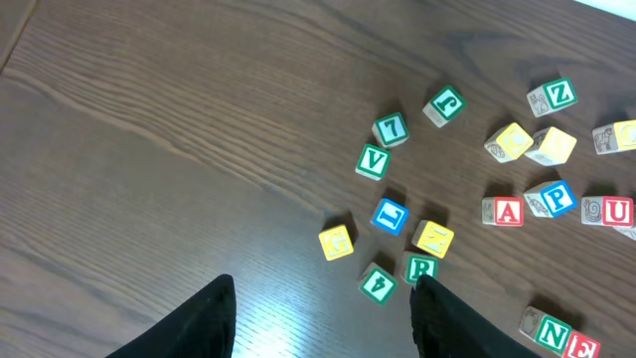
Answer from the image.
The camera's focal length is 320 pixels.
[request] tool tip to the green-framed cube located at x=390, y=129, distance please
(1) 1290 mm
(2) 280 mm
(3) 600 mm
[reply] (2) 280 mm
[request] In the direction the gripper is pointing, how far off is the yellow cube located at x=551, y=150?
(1) 56 mm
(2) 118 mm
(3) 247 mm
(4) 27 mm
[reply] (3) 247 mm
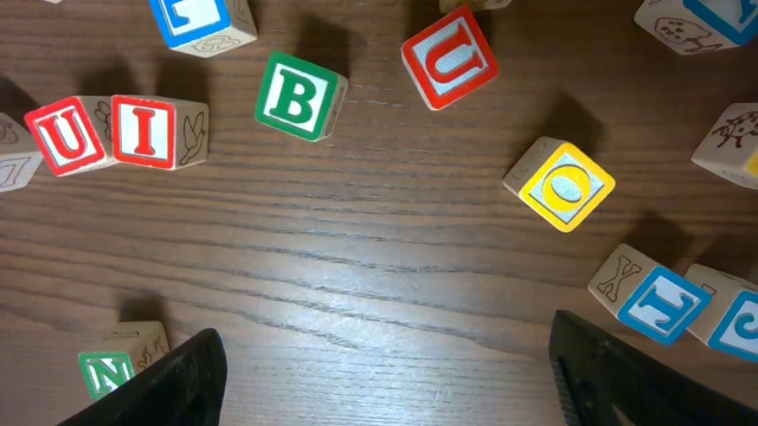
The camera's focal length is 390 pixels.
[request] tool tip to the red-framed cube located at x=159, y=123, distance please
(1) 233 mm
(2) 139 mm
[reply] (2) 139 mm
[request] In the direction the gripper is pointing, how far off is the yellow-faced cube located at x=557, y=179?
(1) 80 mm
(2) 172 mm
[reply] (1) 80 mm
